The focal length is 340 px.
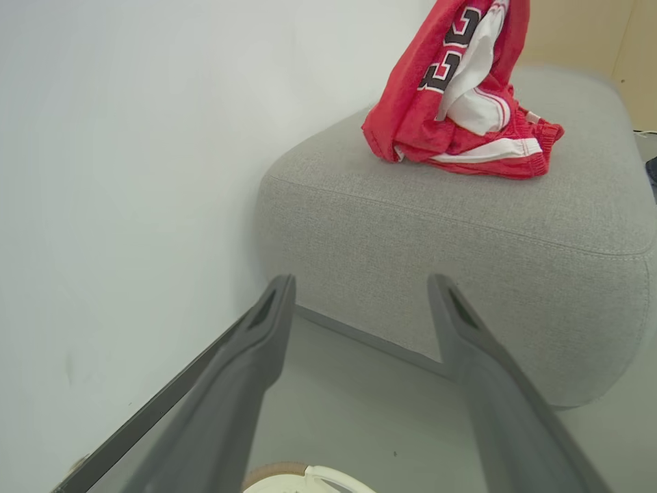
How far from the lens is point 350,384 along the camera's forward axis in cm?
57.3

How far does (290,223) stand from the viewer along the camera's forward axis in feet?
1.61

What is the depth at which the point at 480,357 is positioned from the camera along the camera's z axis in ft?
0.22

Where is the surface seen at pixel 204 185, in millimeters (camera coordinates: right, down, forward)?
(-179, -90, 507)

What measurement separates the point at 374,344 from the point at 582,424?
13.51 inches

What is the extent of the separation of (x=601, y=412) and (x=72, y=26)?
838 mm

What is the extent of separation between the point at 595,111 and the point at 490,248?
45.2 centimetres

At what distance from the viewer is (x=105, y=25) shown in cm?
34.8

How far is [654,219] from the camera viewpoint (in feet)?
1.05

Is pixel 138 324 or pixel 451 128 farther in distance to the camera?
pixel 138 324

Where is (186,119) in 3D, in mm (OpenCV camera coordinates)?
(-184, -166, 451)

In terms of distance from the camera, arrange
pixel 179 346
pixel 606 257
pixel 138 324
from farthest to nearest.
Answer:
pixel 179 346
pixel 138 324
pixel 606 257

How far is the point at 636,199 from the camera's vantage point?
0.33 metres

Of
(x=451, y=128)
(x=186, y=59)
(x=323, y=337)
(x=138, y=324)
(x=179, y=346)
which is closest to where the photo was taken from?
(x=451, y=128)

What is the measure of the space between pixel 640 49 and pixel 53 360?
2269mm

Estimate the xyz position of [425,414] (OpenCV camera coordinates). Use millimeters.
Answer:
(152, 265, 515)

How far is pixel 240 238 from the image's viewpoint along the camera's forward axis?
1.971 ft

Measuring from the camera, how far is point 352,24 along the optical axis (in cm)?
64.8

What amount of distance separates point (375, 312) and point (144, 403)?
0.38 metres

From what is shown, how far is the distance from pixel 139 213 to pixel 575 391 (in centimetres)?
57.2

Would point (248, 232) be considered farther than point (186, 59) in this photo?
Yes

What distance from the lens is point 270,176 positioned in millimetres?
517

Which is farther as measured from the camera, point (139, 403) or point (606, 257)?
point (139, 403)
